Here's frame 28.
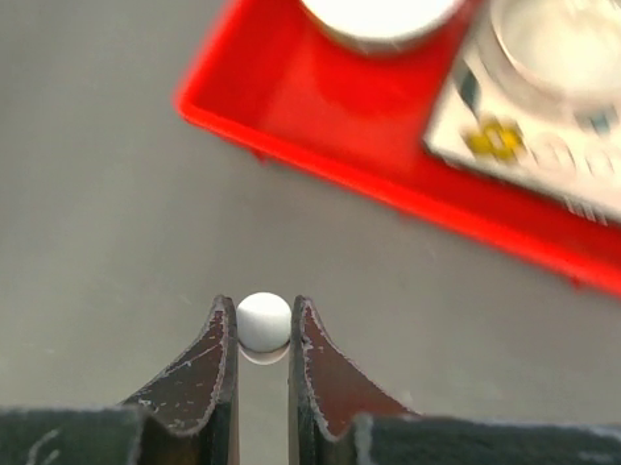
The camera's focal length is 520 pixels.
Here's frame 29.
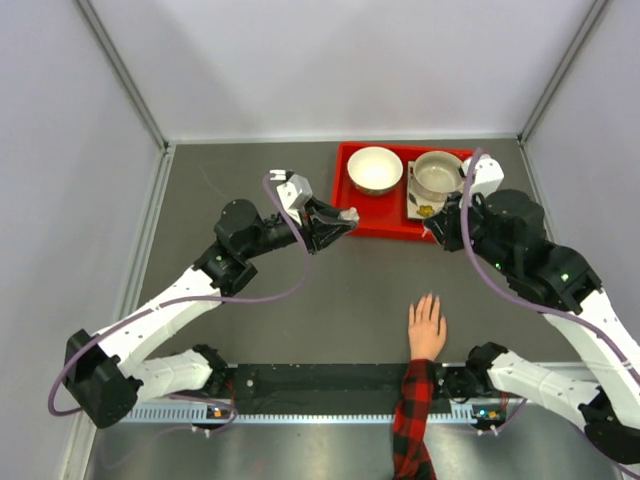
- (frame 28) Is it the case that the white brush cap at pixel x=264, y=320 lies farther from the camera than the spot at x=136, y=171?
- No.
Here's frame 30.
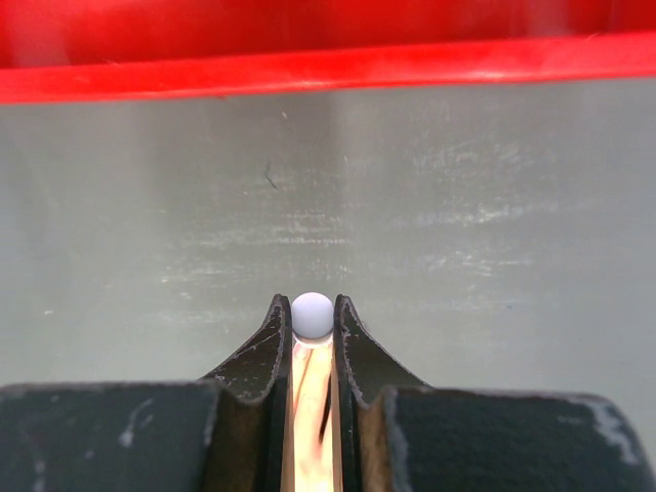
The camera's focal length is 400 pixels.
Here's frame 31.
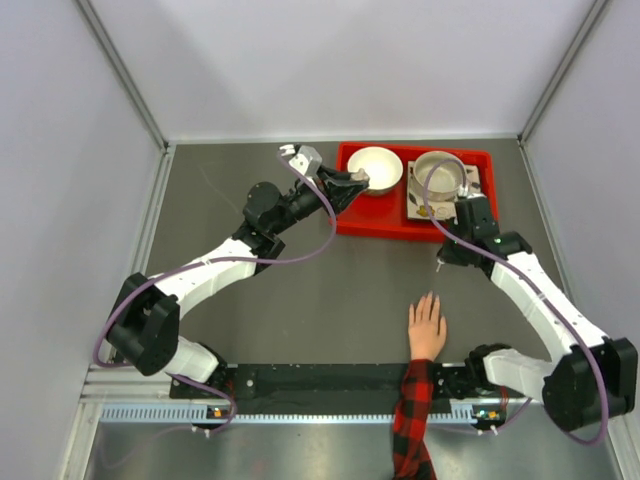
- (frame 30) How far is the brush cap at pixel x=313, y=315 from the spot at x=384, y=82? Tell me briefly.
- Just about 88 mm.
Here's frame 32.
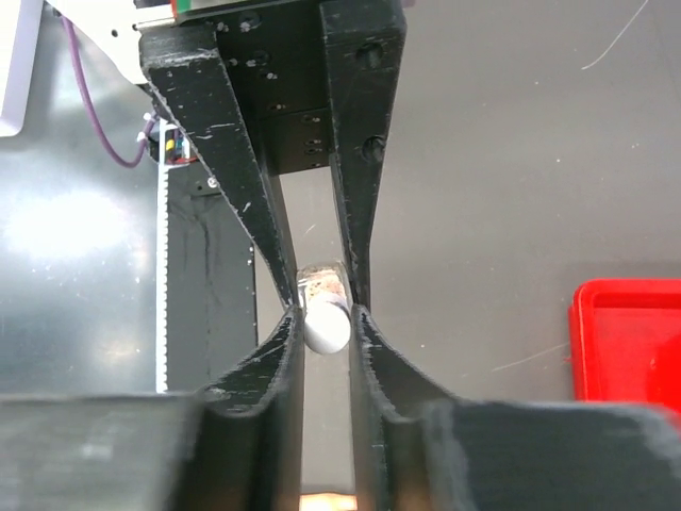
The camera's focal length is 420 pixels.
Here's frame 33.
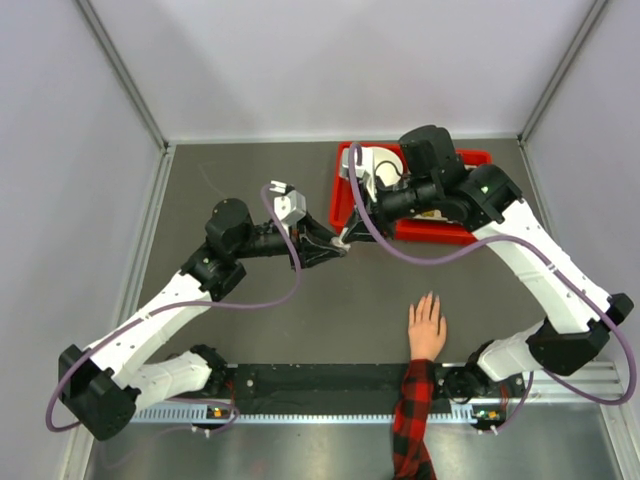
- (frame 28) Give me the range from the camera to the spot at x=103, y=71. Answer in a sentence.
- The camera is 560 mm from the spot at x=103, y=71.
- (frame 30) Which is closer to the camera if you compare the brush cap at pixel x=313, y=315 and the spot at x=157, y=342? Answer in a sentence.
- The brush cap at pixel x=313, y=315 is in front.
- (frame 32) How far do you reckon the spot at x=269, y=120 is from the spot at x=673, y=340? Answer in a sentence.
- I get 481 mm.
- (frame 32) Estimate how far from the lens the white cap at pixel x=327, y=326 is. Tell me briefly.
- About 149 mm.
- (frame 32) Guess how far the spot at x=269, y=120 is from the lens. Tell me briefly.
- 155 mm or so.
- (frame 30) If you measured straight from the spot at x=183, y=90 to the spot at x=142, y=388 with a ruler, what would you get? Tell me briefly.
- Best guess: 152 mm.
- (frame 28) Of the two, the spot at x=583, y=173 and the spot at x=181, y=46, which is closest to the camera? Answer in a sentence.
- The nearer one is the spot at x=583, y=173.
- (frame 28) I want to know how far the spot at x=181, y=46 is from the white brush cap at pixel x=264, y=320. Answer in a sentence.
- They're about 503 mm apart.
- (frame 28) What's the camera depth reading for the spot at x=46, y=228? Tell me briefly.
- Estimated at 517 mm.
